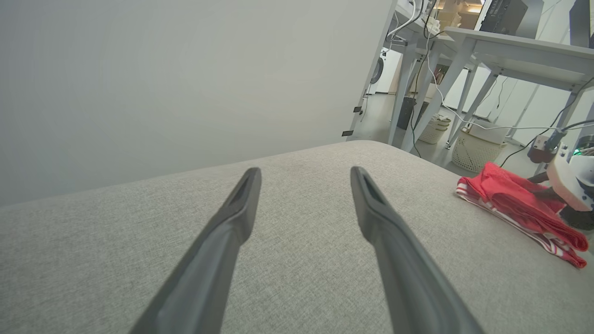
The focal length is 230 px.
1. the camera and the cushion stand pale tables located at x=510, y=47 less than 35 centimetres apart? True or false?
False.
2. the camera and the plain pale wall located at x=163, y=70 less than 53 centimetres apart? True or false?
True.
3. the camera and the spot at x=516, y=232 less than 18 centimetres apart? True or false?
False.
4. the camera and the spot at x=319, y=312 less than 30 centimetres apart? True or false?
True.
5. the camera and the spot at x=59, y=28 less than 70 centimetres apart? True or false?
True.
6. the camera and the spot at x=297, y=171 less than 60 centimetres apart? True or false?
True.
